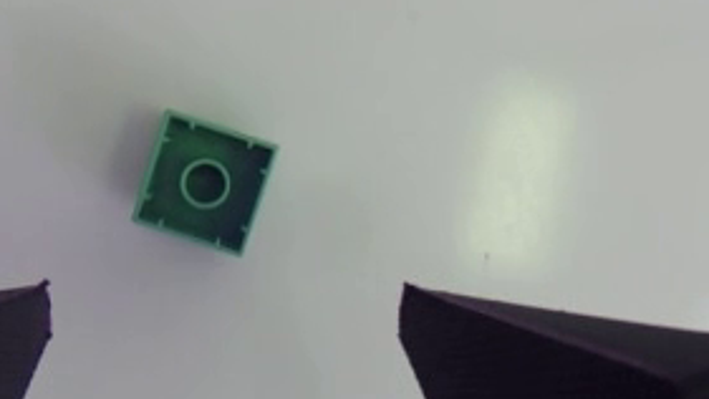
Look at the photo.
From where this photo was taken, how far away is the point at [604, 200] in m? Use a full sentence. The point at [604, 200] lies at roughly 0.196 m from the camera.
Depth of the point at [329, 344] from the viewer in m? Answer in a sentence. The distance from the camera to the point at [329, 344] comes out to 0.180 m.
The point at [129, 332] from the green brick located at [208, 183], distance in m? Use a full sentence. The 3D distance between the point at [129, 332] and the green brick located at [208, 183] comes to 0.057 m.
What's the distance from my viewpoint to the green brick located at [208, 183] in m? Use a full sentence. In camera coordinates, the green brick located at [208, 183] has a depth of 0.152 m.
